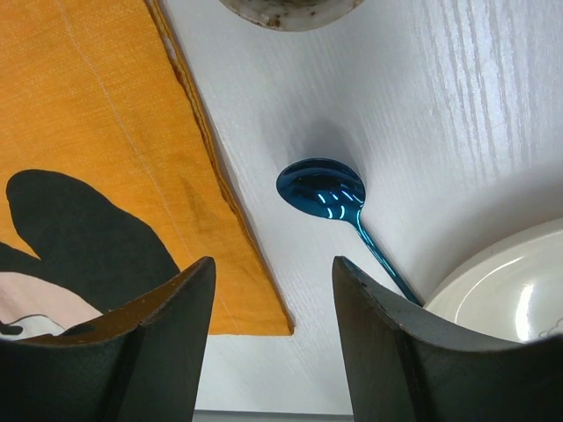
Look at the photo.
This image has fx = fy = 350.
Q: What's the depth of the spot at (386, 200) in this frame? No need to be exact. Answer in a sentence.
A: Along the camera's viewing axis, the spot at (386, 200) is 19 centimeters out.
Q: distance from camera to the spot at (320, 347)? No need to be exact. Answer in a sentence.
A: The distance from the camera to the spot at (320, 347) is 28 centimeters.
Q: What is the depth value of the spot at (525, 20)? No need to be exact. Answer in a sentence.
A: From where the picture was taken, the spot at (525, 20) is about 13 centimeters away.
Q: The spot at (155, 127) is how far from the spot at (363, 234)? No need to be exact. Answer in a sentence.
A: A string stretched from the spot at (363, 234) to the spot at (155, 127) would measure 13 centimeters.
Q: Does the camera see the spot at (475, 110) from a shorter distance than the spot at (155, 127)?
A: Yep
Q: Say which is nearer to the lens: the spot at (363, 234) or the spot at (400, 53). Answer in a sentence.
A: From the camera's viewpoint, the closer of the spot at (363, 234) and the spot at (400, 53) is the spot at (400, 53).
